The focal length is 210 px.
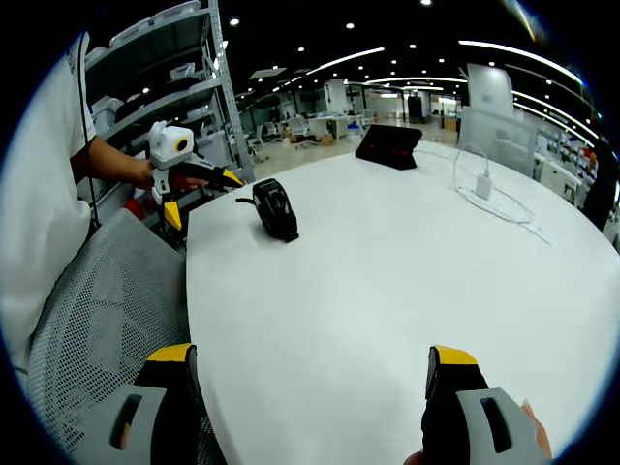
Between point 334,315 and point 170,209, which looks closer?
point 334,315

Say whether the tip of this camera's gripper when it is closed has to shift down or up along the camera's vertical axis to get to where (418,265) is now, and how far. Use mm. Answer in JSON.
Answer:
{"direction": "up", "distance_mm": 36}

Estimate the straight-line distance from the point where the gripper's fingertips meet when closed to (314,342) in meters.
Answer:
0.063

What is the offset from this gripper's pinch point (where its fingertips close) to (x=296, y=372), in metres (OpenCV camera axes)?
(-0.019, 0.052, 0.033)

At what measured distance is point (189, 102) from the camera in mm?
841

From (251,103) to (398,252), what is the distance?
637.6 cm

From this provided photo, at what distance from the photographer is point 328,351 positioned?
0.171m

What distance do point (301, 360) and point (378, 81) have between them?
696.7 centimetres

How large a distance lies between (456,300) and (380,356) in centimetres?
10.8

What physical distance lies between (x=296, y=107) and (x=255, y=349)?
21.076 feet

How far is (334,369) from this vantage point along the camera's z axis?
156 mm

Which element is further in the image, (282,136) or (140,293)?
(282,136)

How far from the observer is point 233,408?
0.131m

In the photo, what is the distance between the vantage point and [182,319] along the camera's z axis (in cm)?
25.1

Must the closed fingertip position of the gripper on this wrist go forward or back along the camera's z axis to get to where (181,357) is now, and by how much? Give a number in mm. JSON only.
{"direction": "back", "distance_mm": 46}

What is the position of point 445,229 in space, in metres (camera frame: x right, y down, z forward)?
(0.207, -0.026, 0.274)

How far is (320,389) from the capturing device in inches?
5.60

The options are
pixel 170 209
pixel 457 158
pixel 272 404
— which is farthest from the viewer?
pixel 457 158

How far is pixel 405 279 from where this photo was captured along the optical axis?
8.62 inches

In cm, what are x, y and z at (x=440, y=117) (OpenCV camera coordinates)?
(345.1, -347.3, 396.3)

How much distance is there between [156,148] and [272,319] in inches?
12.76

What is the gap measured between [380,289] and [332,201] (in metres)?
0.223

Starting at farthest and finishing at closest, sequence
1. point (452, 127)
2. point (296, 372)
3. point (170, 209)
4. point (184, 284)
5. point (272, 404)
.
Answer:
point (452, 127) > point (184, 284) > point (170, 209) > point (296, 372) > point (272, 404)

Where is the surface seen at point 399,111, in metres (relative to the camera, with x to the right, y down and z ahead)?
(2.511, -3.884, 4.645)

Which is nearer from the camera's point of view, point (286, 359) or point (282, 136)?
point (286, 359)

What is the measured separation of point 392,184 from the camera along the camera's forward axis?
419mm

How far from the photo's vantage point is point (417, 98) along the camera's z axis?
417.8cm
